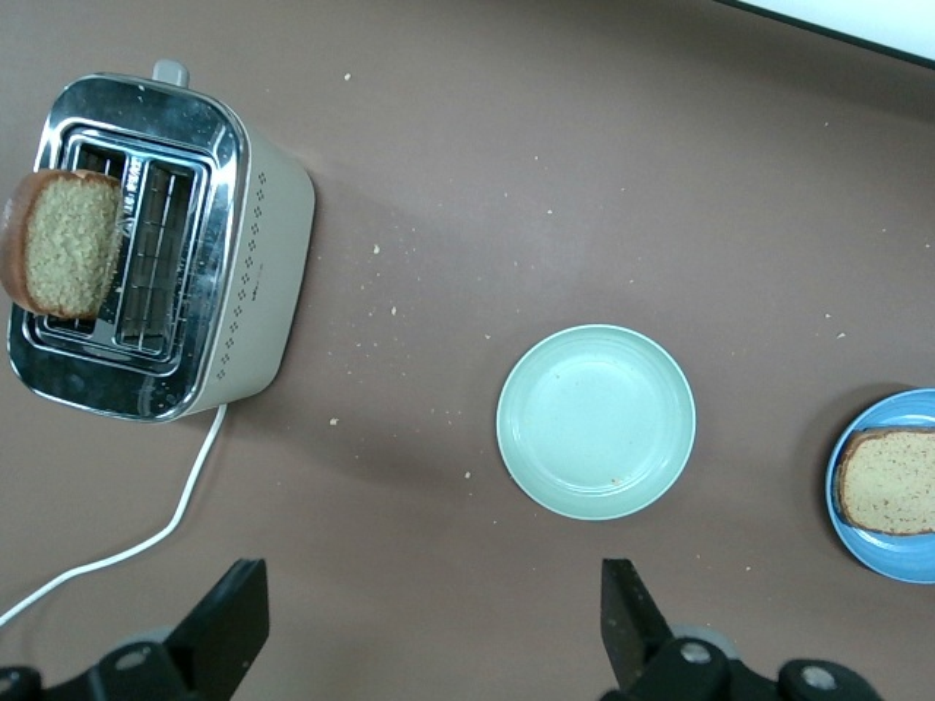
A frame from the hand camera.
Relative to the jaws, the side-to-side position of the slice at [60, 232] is 27.3 centimeters left.
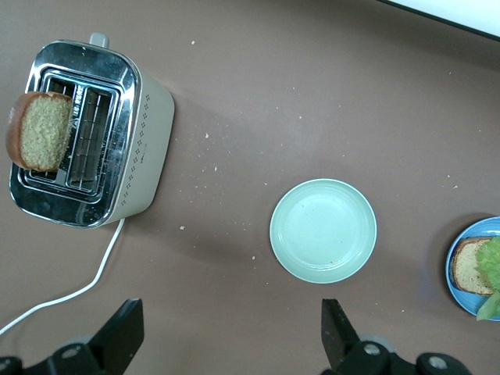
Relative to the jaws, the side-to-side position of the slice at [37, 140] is 26.6 centimeters left.
